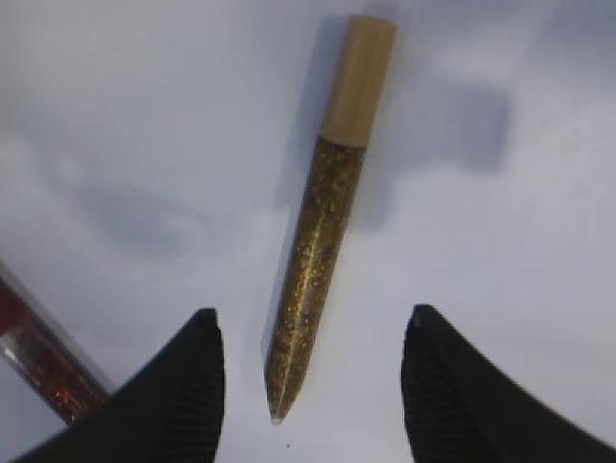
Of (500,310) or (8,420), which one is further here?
(8,420)

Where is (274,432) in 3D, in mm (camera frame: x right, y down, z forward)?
(-13, 75, 211)

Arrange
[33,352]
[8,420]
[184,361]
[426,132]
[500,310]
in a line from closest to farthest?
[184,361]
[426,132]
[500,310]
[33,352]
[8,420]

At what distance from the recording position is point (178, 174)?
0.562ft

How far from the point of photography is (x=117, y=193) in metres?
0.178

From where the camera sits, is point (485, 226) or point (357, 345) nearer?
point (485, 226)

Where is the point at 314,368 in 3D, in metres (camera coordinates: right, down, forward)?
(0.002, 0.048, 0.195)

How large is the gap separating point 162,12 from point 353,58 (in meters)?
0.056

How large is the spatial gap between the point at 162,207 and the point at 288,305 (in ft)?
0.168

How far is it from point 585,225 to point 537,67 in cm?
4.8

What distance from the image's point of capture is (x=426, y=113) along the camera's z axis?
151 millimetres

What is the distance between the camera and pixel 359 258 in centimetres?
17.3

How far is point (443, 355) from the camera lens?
95 mm

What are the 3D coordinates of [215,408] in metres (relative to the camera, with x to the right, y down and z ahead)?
(-0.018, 0.035, 0.111)

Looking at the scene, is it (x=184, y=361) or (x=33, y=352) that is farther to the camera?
(x=33, y=352)

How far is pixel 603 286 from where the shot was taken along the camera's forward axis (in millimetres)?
165

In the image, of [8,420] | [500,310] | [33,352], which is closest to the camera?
[500,310]

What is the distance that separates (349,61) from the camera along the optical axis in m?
0.139

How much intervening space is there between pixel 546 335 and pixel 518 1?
0.329 feet

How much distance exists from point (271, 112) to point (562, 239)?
9.2cm

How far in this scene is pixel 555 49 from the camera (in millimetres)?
140

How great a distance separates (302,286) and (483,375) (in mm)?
84

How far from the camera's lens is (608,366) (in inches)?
6.94
